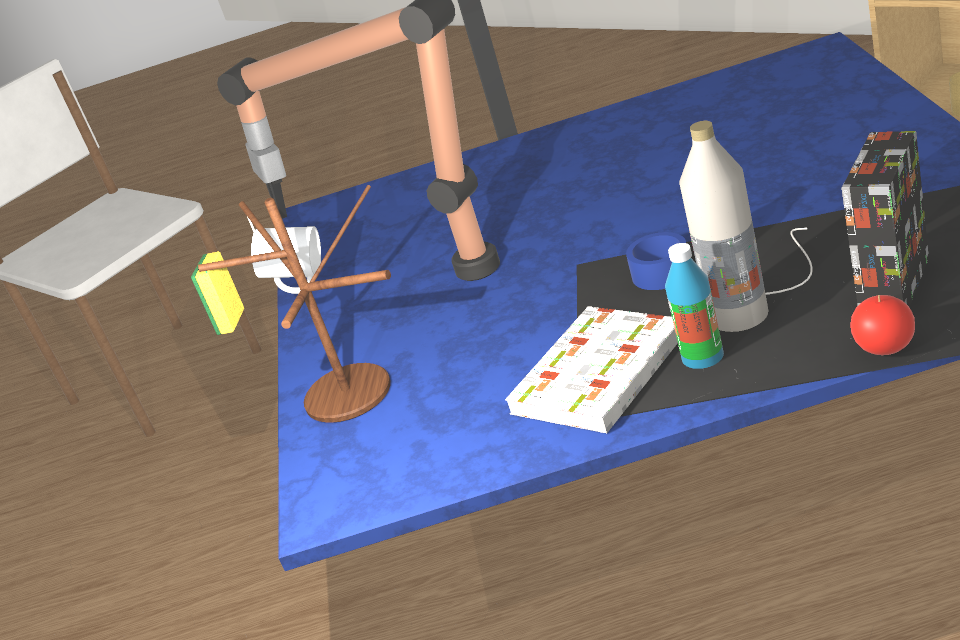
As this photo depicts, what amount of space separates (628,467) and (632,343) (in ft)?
2.784

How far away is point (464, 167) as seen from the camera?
2.098 metres

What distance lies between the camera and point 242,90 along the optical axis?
7.189 feet

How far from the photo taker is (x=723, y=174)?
169.6cm

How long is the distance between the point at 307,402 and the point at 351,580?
72.7 cm

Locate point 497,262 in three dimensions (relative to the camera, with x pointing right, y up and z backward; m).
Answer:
(0.030, 0.099, -2.163)

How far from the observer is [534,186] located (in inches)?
94.48

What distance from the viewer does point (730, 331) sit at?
1.821m

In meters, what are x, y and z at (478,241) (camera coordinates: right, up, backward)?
(-0.003, 0.134, -2.140)

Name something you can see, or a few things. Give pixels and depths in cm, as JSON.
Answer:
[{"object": "bottle", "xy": [723, 231], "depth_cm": 173.0}, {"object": "box", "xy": [886, 217], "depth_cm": 165.4}]

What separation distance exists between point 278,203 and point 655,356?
87.1 cm

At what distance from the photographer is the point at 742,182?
171.6cm

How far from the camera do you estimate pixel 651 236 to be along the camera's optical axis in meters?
2.016

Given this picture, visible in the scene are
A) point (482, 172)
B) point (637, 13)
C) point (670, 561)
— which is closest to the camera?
point (670, 561)

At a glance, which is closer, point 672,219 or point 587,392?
point 587,392

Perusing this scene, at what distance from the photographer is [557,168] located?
243.8 centimetres

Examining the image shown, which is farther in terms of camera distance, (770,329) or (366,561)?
(366,561)

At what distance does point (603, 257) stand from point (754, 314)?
1.198ft
